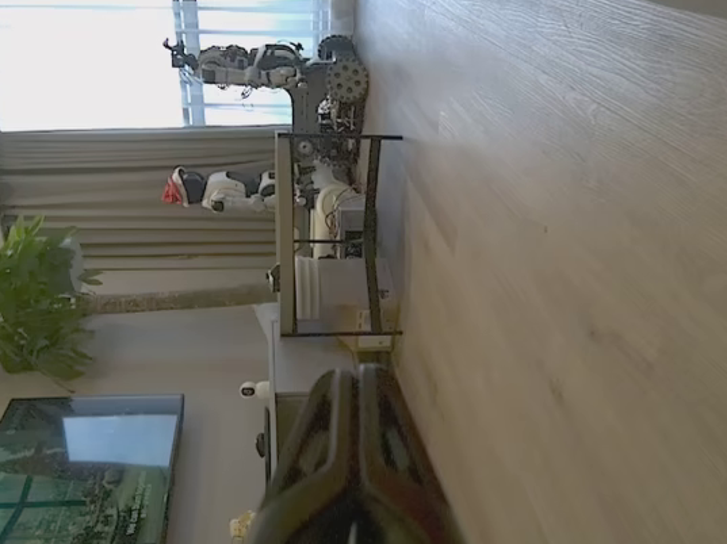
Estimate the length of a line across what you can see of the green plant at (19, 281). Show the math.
Real span ≈ 77.2 cm
Endpoints: (12, 373), (25, 218)
Span in pixels = √((25 - 12)² + (373 - 218)²) = 156 px
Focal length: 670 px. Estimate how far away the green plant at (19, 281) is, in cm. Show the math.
Depth = focal length × real span / span in pixels = 670 × 77.2 / 156 = 331.6 cm
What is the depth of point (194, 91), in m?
3.731
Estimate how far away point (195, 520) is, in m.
2.397
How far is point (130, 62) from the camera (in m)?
3.685
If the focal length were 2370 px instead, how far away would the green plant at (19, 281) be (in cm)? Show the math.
Depth = focal length × real span / span in pixels = 2370 × 77.2 / 156 = 1172.8 cm
